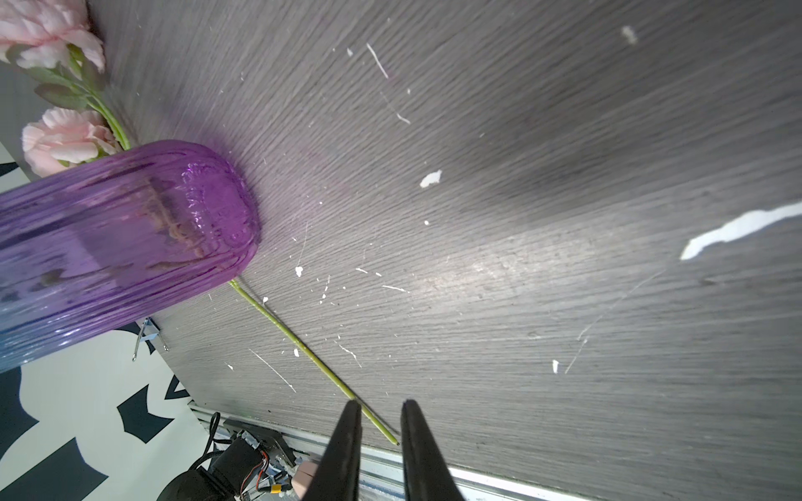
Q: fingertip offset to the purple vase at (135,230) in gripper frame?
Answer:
Left: 15.3 centimetres, up: 2.2 centimetres, forward: 10.1 centimetres
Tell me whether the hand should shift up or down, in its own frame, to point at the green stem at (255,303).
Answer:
Down
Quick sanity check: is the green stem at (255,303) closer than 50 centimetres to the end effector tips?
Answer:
Yes
